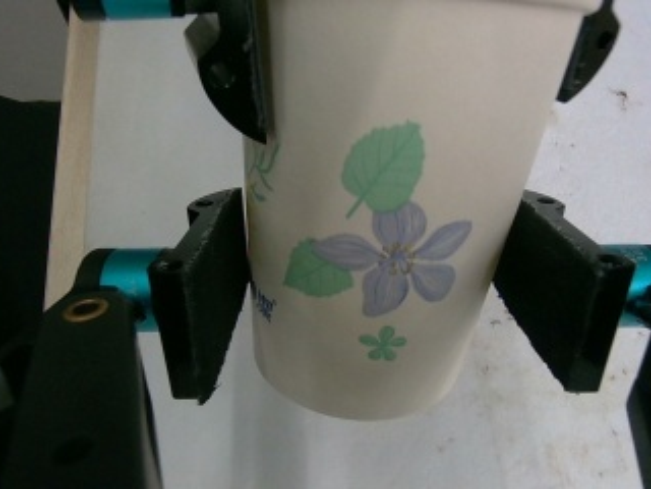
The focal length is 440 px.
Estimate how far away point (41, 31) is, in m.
0.883
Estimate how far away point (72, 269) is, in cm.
15.5
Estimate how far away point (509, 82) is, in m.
0.068
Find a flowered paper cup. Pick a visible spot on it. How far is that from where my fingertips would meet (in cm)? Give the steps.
Where the fingertips would meet: pixel (371, 269), depth ~ 11.2 cm
Flowered paper cup: pixel (418, 80), depth ~ 6.5 cm
Ahead = object depth - fingertip depth = 6.5 - 11.2 = -4.7 cm
Right of the fingertips ~ 0.3 cm
Down from the fingertips ~ -3.1 cm
Total distance = sqrt(ahead**2 + right**2 + down**2) = sqrt((-4.7)**2 + 0.3**2 + (-3.1)**2) = 5.6 cm
